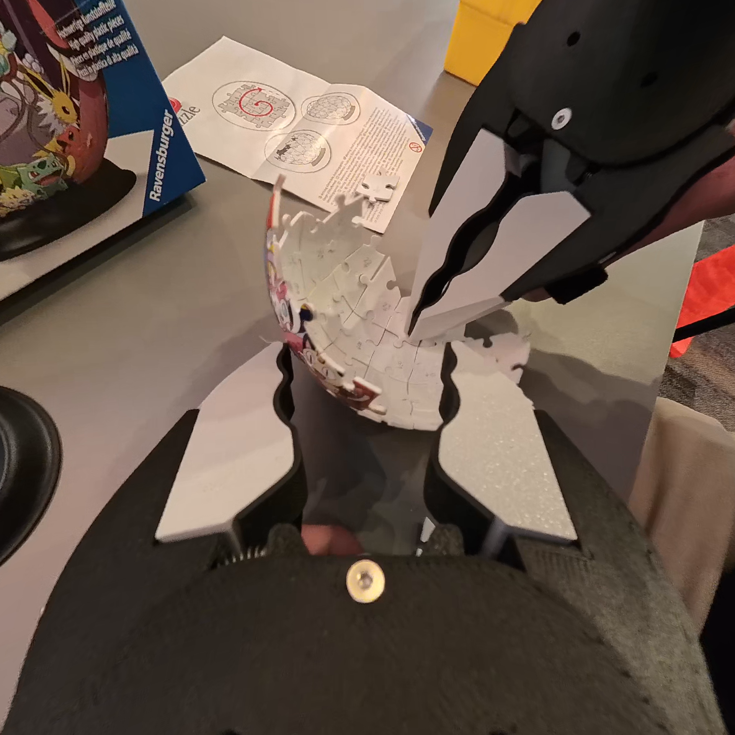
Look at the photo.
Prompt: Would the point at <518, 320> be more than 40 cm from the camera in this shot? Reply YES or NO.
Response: NO

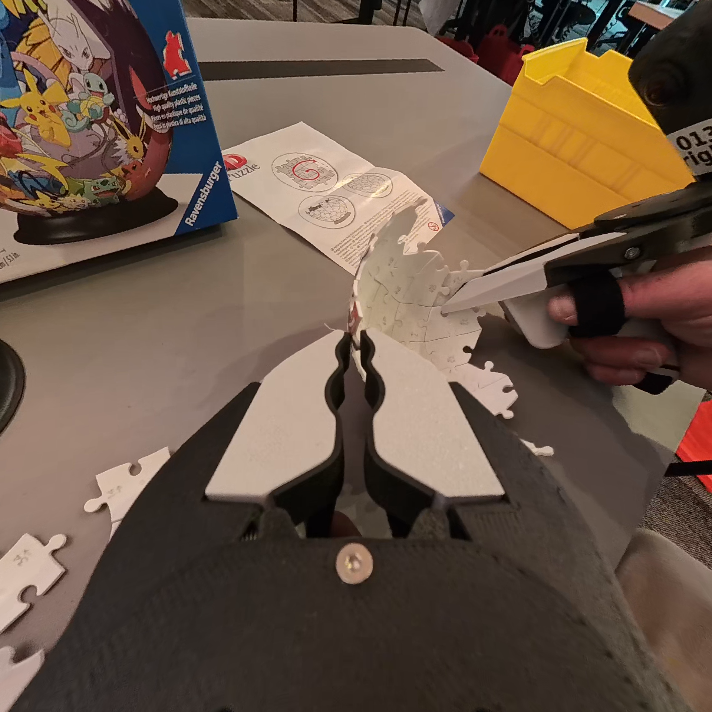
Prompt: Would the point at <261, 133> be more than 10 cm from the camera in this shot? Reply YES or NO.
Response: YES

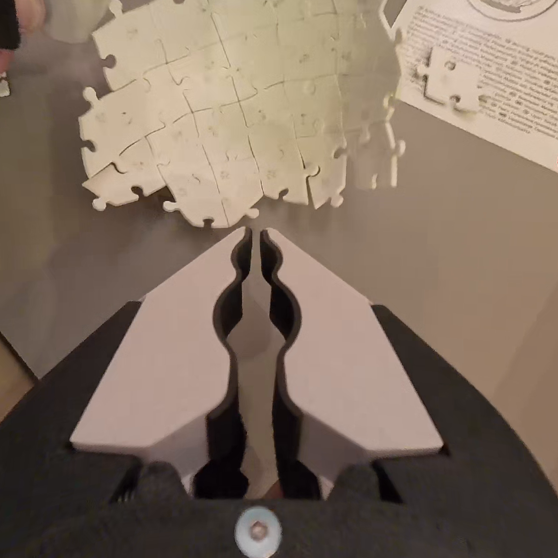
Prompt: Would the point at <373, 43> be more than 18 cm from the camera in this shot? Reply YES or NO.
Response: NO

